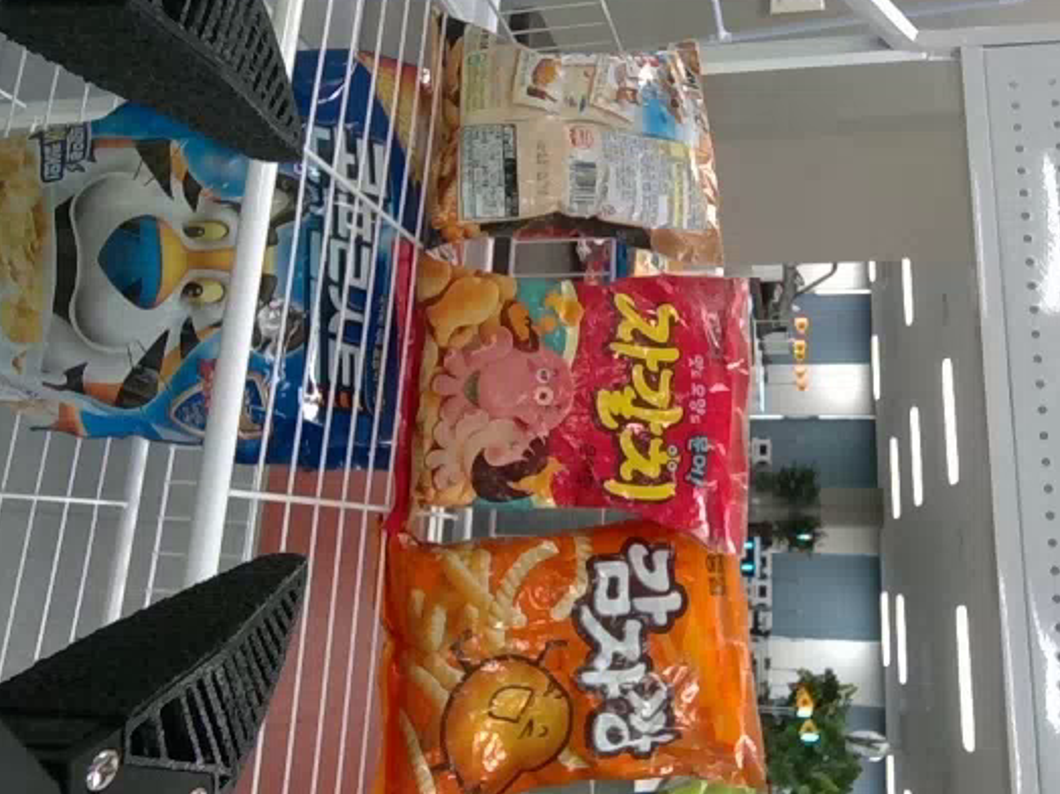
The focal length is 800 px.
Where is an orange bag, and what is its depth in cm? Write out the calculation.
Pixel: (566, 657)
Edges: (386, 686), (750, 667)
Span in pixels = √((750 - 386)² + (686 - 667)²) = 364 px
Real span ≈ 21.0 cm
Depth = focal length · real span / span in pixels = 800 · 21.0 / 364 = 46.2 cm
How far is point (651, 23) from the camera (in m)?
1.776
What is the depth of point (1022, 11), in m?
1.672
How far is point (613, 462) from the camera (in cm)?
45.7
